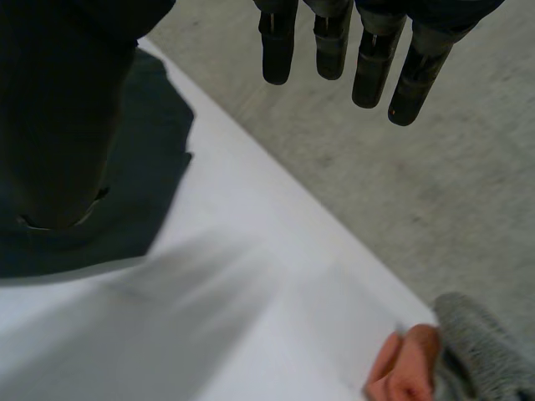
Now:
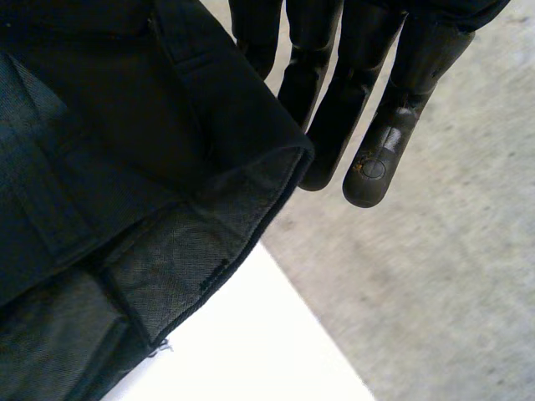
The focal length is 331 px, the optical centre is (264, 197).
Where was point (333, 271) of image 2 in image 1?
[379, 198]
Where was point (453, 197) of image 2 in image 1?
[494, 96]
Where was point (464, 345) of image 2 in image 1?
[528, 246]
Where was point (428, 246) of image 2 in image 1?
[474, 151]
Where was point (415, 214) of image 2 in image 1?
[456, 122]
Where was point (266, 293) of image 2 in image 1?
[318, 223]
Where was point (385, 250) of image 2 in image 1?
[430, 165]
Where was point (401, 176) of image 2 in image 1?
[436, 86]
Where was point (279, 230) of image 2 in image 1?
[318, 168]
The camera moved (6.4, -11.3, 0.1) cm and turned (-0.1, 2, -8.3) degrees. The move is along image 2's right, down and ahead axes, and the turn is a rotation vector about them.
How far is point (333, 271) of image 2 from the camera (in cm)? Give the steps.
Match in image 1: (379, 198)
Lens distortion: small
Corrected for the turn = (379, 198) rotated by (0.1, -2, 8.3) degrees = (365, 213)
Parallax in y = 213 − 271 = -58 px
Pixels from centre = 213 − 197 = 16 px
Depth = (focal length × move down − pixels from centre × move ahead) ÷ parallax = (331 × (-11.3) − 16 × 0.1) ÷ (-58) = (-3740.3 − 1.6) ÷ (-58) = -3741.9 ÷ (-58) = 64.5 cm
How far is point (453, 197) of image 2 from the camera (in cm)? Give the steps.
Match in image 1: (494, 96)
Lens distortion: small
Corrected for the turn = (494, 96) rotated by (0.1, -2, 8.3) degrees = (489, 130)
Parallax in y = 130 − 197 = -67 px
Pixels from centre = 130 − 197 = -67 px
Depth = (focal length × move down − pixels from centre × move ahead) ÷ parallax = (331 × (-11.3) − (-67) × 0.1) ÷ (-67) = (-3740.3 − (-6.7)) ÷ (-67) = -3733.6 ÷ (-67) = 55.7 cm
